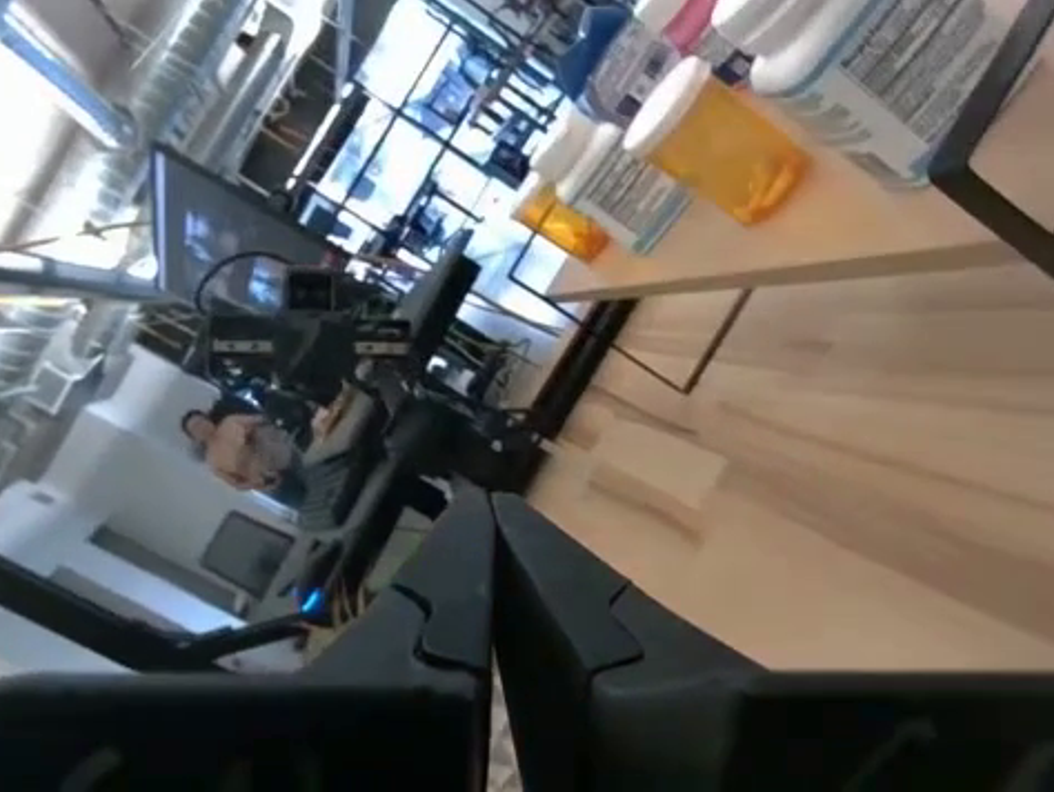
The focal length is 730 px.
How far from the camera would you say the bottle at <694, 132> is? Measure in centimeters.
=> About 29.4 centimeters from the camera.
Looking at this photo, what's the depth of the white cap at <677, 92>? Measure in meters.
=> Roughly 0.292 meters from the viewpoint.
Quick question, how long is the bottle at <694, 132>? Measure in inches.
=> around 2.9 inches
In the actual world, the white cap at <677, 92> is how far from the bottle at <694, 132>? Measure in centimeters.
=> Just about 1.8 centimeters.
